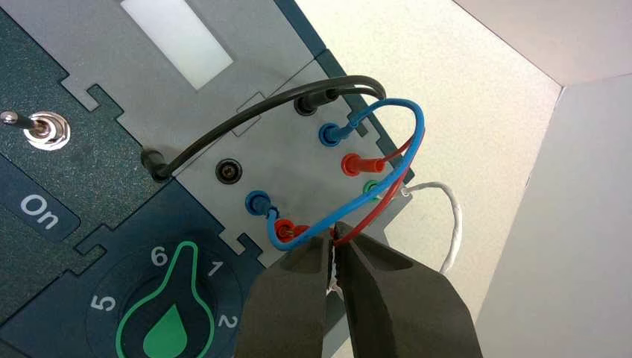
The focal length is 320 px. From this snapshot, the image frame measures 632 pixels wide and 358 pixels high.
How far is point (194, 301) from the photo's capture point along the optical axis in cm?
14.7

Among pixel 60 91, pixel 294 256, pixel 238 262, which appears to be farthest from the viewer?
pixel 238 262

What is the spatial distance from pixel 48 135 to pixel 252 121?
0.087 meters

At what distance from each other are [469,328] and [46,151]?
0.562 ft

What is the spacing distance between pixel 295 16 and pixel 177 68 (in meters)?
0.069

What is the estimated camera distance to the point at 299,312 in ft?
0.231

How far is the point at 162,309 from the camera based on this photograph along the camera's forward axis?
0.466ft

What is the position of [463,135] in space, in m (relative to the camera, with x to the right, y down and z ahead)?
(0.158, -0.044, 0.335)

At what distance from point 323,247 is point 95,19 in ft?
0.460

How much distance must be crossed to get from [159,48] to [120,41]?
1.6 centimetres

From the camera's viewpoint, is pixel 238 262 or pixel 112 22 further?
pixel 238 262

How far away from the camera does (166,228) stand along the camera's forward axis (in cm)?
15.8

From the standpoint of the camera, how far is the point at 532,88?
36.5cm

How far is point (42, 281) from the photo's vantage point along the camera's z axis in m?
0.141

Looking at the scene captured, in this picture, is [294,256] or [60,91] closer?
[294,256]

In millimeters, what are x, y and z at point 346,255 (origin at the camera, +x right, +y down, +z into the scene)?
(11, 28, 113)

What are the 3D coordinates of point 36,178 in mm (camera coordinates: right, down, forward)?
(-121, 1, 137)

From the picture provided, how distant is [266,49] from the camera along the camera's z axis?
0.549 feet

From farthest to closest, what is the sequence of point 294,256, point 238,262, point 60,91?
point 238,262 → point 60,91 → point 294,256

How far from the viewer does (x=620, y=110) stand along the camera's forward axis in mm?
328

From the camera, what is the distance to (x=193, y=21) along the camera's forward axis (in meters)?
0.153

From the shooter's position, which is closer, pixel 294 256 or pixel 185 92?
pixel 294 256
